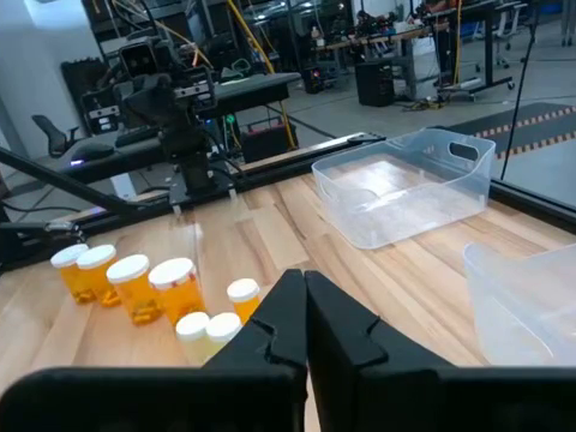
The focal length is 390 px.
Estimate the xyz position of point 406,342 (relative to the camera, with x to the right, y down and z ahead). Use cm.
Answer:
(2.0, 2.1, 6.6)

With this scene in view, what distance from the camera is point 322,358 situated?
0.082 meters

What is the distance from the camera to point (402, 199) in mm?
449

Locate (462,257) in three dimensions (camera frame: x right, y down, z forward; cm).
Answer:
(18.2, 4.3, 41.2)

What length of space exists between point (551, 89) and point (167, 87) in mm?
4446

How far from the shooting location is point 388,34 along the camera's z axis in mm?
4437

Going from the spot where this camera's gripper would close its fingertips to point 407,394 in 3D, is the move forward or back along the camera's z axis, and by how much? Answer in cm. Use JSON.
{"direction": "back", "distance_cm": 6.3}

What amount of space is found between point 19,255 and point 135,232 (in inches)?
7.63

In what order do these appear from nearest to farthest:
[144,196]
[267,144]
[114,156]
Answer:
[144,196], [114,156], [267,144]

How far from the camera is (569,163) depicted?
8.061ft

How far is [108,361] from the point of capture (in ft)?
1.222

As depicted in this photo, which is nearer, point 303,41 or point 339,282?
point 339,282

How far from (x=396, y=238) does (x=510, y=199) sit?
15.1 centimetres

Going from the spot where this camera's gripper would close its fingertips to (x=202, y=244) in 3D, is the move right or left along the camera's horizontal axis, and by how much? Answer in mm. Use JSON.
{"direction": "left", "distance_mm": 134}

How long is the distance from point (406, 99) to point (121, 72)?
4.753 m

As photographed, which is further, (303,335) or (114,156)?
(114,156)

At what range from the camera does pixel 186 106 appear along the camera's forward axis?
52.5cm

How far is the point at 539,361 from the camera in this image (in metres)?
0.243

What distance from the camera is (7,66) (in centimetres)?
461.1

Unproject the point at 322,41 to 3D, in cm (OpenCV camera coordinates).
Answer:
(42.4, -219.0, 489.5)

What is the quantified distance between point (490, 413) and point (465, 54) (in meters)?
5.425

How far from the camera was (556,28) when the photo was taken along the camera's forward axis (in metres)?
5.998

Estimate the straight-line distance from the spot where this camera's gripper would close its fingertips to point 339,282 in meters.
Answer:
0.316

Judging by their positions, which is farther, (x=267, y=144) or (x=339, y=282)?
(x=267, y=144)

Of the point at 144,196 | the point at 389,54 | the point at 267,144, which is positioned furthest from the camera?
the point at 389,54

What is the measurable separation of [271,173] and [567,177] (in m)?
2.285

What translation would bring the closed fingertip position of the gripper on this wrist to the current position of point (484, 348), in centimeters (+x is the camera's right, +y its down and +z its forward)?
(14.3, 8.1, 18.9)
